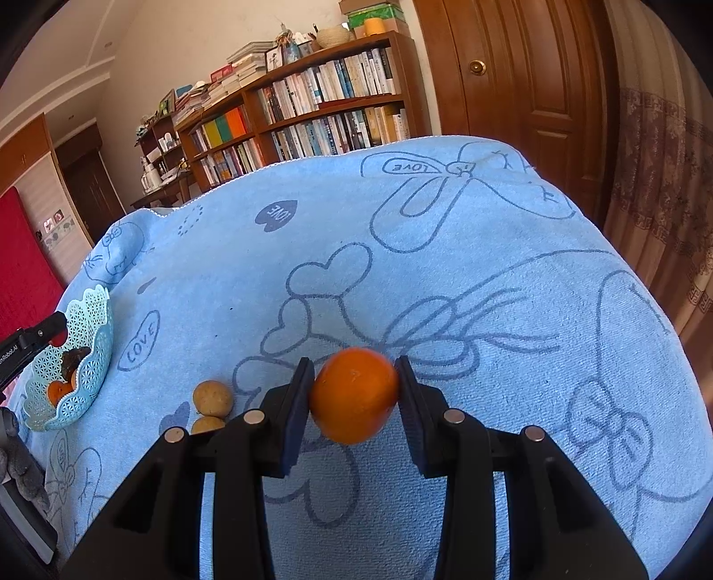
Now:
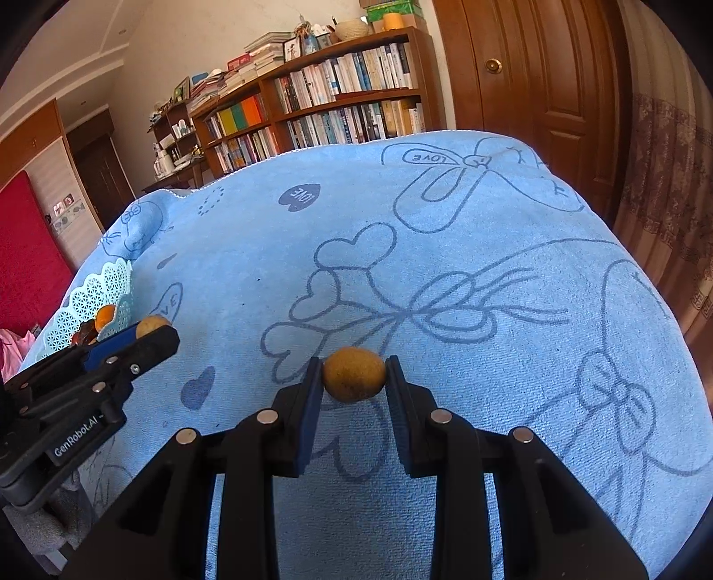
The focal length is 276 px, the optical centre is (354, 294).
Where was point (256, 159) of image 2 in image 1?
[242, 172]
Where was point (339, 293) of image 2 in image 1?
[310, 324]
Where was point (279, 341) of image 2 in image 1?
[250, 378]
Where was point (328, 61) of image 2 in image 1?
[310, 70]
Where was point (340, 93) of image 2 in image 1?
[323, 101]
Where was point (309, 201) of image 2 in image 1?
[285, 220]
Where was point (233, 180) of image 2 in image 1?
[211, 199]
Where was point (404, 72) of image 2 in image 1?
[387, 77]
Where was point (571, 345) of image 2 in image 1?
[562, 375]
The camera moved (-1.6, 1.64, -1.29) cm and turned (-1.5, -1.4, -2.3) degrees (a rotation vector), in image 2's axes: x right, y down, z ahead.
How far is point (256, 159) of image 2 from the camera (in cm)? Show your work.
Match in image 1: (242, 172)
Lens distortion: too large to triangulate
Estimated depth ~ 154.2 cm
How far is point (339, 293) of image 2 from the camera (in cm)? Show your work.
Match in image 1: (310, 324)
Lens distortion: small
With the camera's turn undone = (310, 324) rotated by (1.5, 1.4, 2.3) degrees = (316, 315)
Parallax in x = 316 - 339 = -23 px
Pixels from centre = 316 - 354 = -38 px
Depth = (focal length * move right - pixels from centre * move ahead) / parallax = (276 * (-1.6) - (-38) * (-1.29)) / (-23) = (-441.6 - 49.02) / (-23) = -490.62 / (-23) = 21.3 cm
